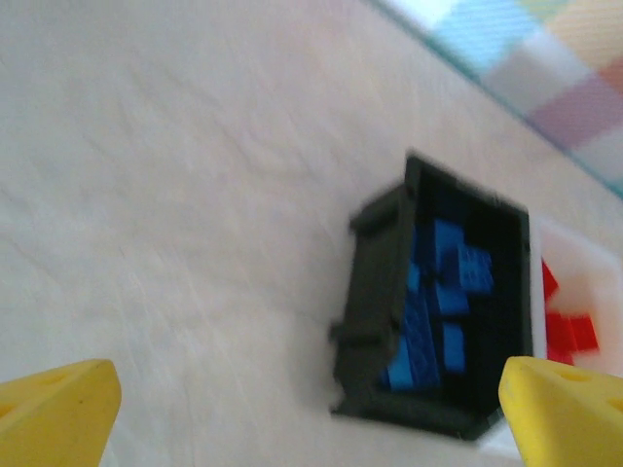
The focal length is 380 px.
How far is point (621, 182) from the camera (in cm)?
54.0
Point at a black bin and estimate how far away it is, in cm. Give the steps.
Position in the image: (459, 408)
Endpoints: (415, 426), (461, 180)
Apparent size = √((461 − 415)² + (426 − 180)²) = 250 px
True size ≈ 17.8 cm
Distance from the camera = focal length × true size ÷ apparent size = 380 × 17.8 ÷ 250 = 27.1 cm
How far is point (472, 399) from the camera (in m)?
0.27
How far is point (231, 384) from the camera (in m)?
0.25
